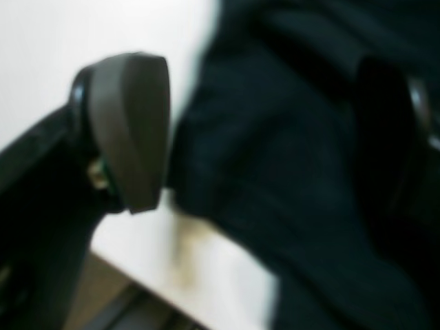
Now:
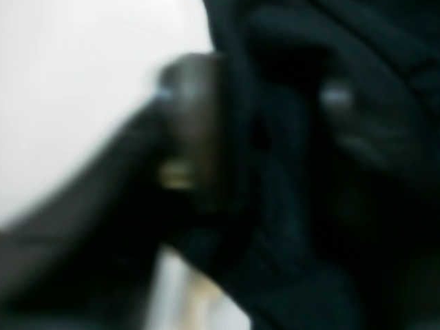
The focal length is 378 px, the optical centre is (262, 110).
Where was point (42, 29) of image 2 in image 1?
[59, 54]
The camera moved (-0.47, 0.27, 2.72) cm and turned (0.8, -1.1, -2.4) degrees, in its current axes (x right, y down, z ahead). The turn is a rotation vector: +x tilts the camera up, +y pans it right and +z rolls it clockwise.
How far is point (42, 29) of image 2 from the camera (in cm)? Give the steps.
In image 1: (59, 54)
Lens distortion: small
With the camera's turn undone = (59, 54) rotated by (-0.8, 1.1, 2.4) degrees = (71, 52)
Shift in x = 71 - 42 = 29 px
Pixels from centre = 71 - 262 = -191 px
Depth = (focal length * move right - pixels from centre * move ahead) / shift = (378 * (-0.47) - (-191) * 2.72) / 29 = (-177.66 - (-519.52)) / 29 = 341.86 / 29 = 11.8 cm
